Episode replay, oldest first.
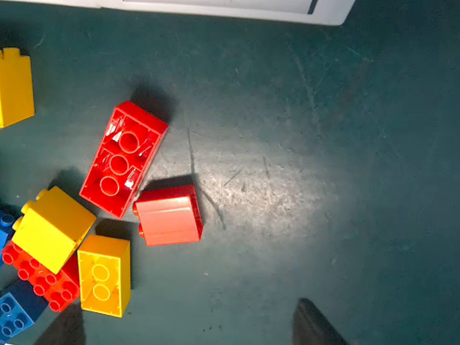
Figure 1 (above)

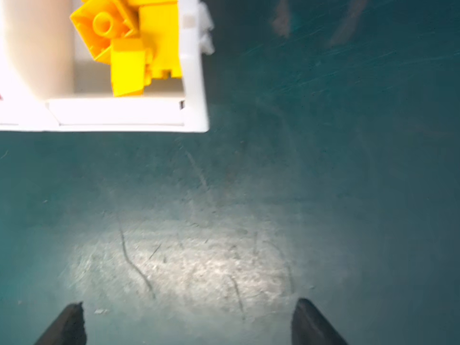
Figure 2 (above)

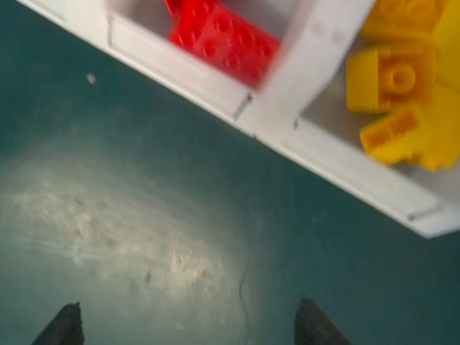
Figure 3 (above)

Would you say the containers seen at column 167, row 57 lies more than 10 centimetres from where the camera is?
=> yes
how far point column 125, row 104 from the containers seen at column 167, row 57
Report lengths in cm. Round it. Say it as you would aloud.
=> six centimetres
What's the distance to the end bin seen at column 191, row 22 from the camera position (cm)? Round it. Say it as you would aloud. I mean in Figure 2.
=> fifteen centimetres
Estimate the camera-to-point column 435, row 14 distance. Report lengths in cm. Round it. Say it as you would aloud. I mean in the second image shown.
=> twenty-two centimetres
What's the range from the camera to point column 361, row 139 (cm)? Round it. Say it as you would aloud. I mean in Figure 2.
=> twenty-four centimetres
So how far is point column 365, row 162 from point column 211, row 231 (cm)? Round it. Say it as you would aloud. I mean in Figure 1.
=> ten centimetres
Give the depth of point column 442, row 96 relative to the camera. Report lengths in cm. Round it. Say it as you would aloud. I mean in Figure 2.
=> twenty-three centimetres
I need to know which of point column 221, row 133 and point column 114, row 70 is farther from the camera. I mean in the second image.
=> point column 221, row 133
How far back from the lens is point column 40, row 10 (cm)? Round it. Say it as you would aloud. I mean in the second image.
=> nineteen centimetres
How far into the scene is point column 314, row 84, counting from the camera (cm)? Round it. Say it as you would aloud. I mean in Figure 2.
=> twenty-three centimetres
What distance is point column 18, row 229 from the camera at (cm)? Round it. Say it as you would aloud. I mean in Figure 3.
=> twenty-three centimetres
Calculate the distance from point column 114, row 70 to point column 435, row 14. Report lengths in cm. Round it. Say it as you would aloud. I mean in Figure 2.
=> twenty-one centimetres
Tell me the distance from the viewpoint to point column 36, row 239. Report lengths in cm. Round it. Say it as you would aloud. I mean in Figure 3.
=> twenty-four centimetres
